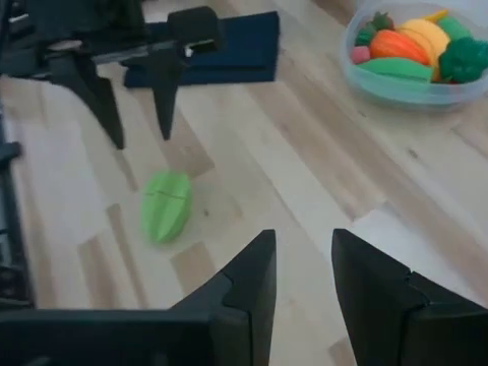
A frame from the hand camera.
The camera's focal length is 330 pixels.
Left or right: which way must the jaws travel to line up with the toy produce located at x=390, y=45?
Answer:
right
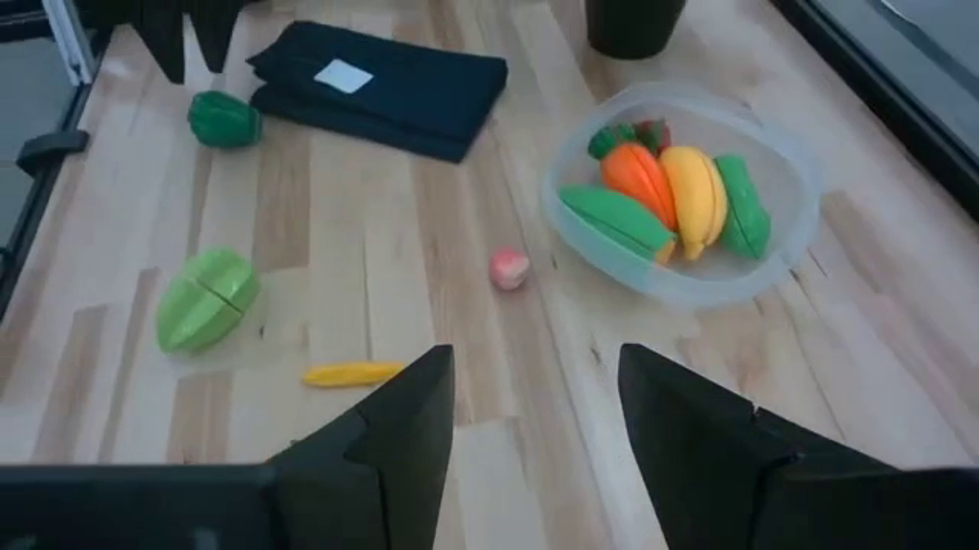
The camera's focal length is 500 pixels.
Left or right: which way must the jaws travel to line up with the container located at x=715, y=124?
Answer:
right
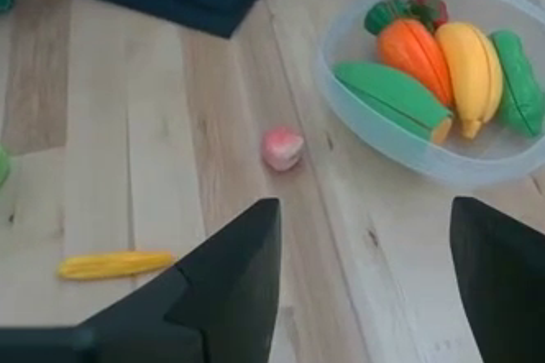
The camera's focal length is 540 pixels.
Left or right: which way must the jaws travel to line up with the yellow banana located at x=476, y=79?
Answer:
right
